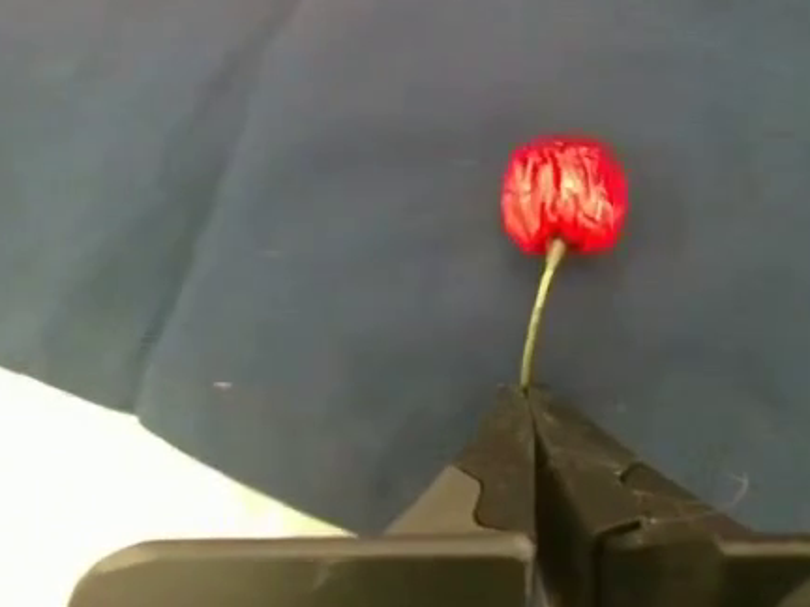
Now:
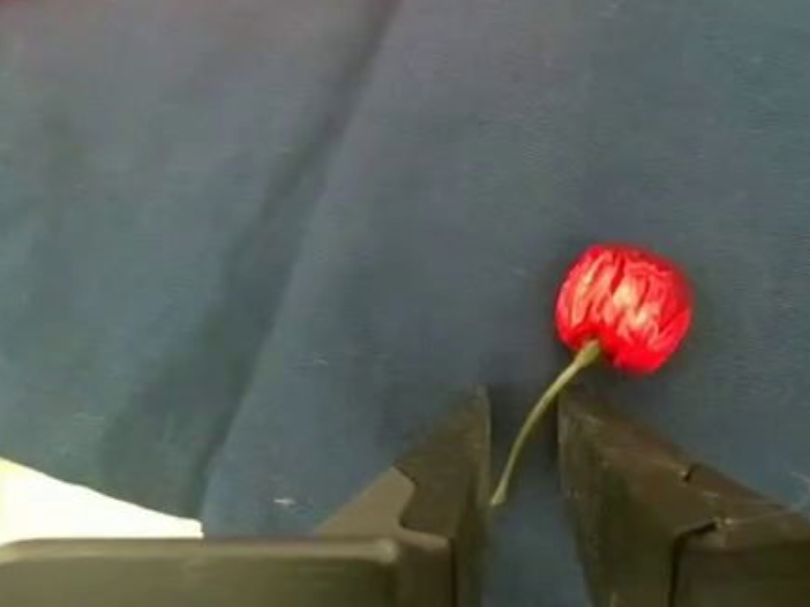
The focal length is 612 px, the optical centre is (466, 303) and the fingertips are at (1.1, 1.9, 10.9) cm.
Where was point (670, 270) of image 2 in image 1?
[598, 149]
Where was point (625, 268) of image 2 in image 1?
[560, 164]
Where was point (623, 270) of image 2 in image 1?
[559, 166]
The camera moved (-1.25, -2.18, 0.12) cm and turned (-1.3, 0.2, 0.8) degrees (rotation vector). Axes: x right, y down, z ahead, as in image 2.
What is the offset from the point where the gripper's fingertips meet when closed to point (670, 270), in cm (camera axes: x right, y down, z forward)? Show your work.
Same point in image 1: (598, 149)
Lens distortion: small
With the camera's turn undone = (598, 149) rotated by (1.3, -0.2, -0.8) degrees = (594, 132)
Disparity in y = 132 − 270 = -138 px
Pixels from centre = 132 − 303 = -171 px
Depth = (focal length × move down − pixels from centre × move ahead) / disparity = (612 × (-2.18) − (-171) × 0.12) / (-138) = (-1334.16 − (-20.52)) / (-138) = -1313.64 / (-138) = 9.5 cm
Right of the camera = (x − centre x) × depth / focal length = (670 − 466) × 9.5 / 612 = 3.2 cm
Down from the camera = (y − centre y) × depth / focal length = (270 − 303) × 9.5 / 612 = -0.5 cm
From the fingertips = (right, down, depth) − fingertips = (3.2, -0.5, 9.5) − (1.1, 1.9, 10.9) = (2.1, -2.4, -1.4) cm
Between the fingers? no
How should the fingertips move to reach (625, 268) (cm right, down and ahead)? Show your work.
Same point in image 1: (560, 164)
Lens distortion: small
With the camera's turn undone = (560, 164) rotated by (1.3, -0.2, -0.8) degrees = (556, 148)
Disparity in y = 148 − 268 = -120 px
Pixels from centre = 148 − 303 = -155 px
Depth = (focal length × move down − pixels from centre × move ahead) / disparity = (612 × (-2.18) − (-155) × 0.12) / (-120) = (-1334.16 − (-18.6)) / (-120) = -1315.56 / (-120) = 11.0 cm
Right of the camera = (x − centre x) × depth / focal length = (625 − 466) × 11.0 / 612 = 2.9 cm
Down from the camera = (y − centre y) × depth / focal length = (268 − 303) × 11.0 / 612 = -0.6 cm
From the fingertips = (right, down, depth) − fingertips = (2.9, -0.6, 11.0) − (1.1, 1.9, 10.9) = (1.8, -2.5, 0.1) cm
Between the fingers? no
